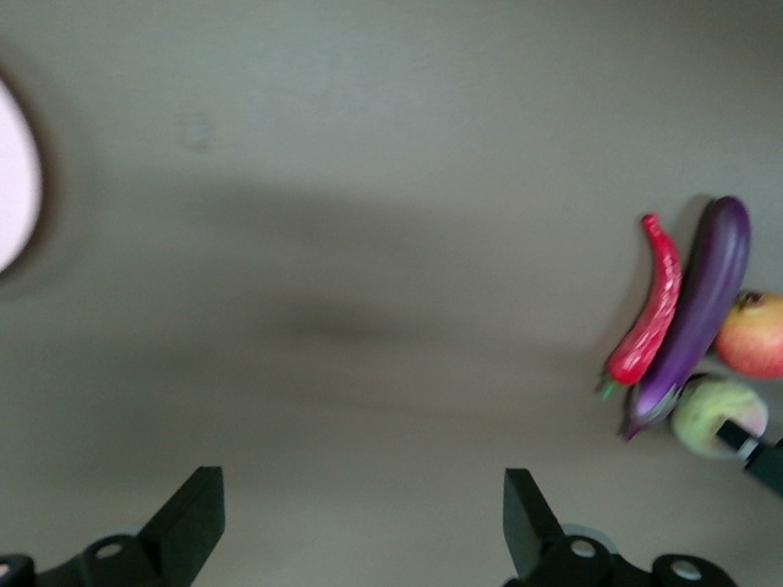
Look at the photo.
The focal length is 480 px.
Q: As viewed from the wrist camera, by how much is the purple eggplant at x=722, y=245 above or below the gripper's line?
Options: down 8.7 centimeters | up 8.7 centimeters
A: up 8.7 centimeters
Q: how far to the red chili pepper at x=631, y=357 from the fingertips
Options: 19.2 centimeters | 35.8 centimeters | 10.3 centimeters
A: 35.8 centimeters
Q: Left/right offset of the purple eggplant with respect to the end effector?
Options: right 29.5 centimeters | left 29.5 centimeters
A: right 29.5 centimeters
Q: would 12 centimeters of forward travel leave the gripper short of the purple eggplant
Options: Yes | No
A: Yes
